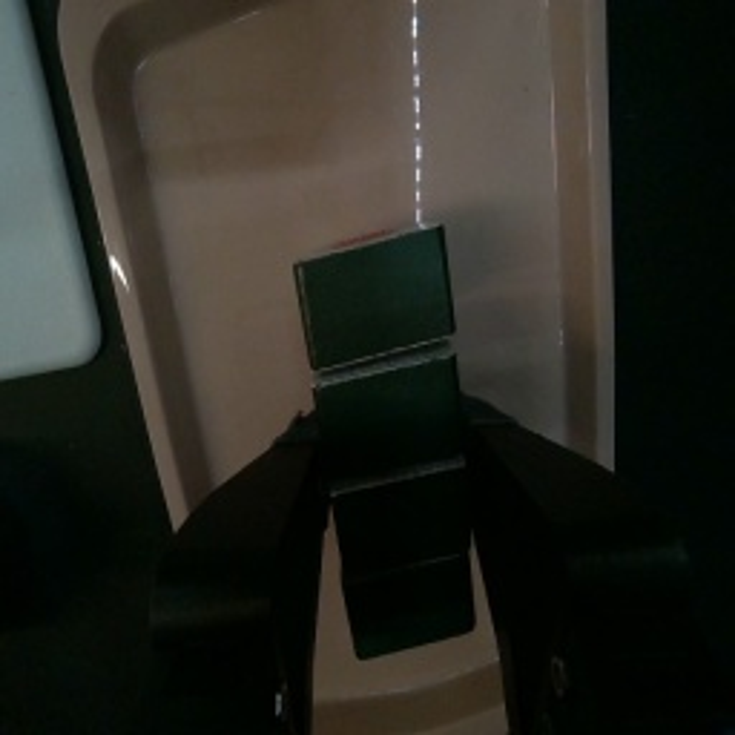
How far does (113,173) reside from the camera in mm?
135

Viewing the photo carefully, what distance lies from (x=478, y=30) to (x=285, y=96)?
62mm

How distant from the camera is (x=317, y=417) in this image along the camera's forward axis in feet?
0.35

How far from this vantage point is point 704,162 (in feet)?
0.50

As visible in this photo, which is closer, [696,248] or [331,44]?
[331,44]

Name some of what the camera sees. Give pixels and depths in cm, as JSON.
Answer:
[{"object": "sushi", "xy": [389, 302], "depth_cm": 10.3}, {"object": "tray", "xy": [259, 231], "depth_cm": 14.6}]

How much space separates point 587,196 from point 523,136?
0.086 feet

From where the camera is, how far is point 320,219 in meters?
0.15

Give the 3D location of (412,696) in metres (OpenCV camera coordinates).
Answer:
(0.017, 0.102, 0.185)

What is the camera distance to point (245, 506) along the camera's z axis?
0.09 m

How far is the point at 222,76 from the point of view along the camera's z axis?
0.447ft

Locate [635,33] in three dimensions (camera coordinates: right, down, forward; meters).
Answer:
(0.085, -0.081, 0.143)

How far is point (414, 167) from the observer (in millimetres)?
146

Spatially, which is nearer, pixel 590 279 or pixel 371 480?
pixel 371 480

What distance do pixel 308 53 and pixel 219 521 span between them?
0.11 metres

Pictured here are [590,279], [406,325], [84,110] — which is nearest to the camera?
[406,325]

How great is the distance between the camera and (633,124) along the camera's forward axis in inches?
5.85

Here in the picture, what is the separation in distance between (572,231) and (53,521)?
0.656 ft
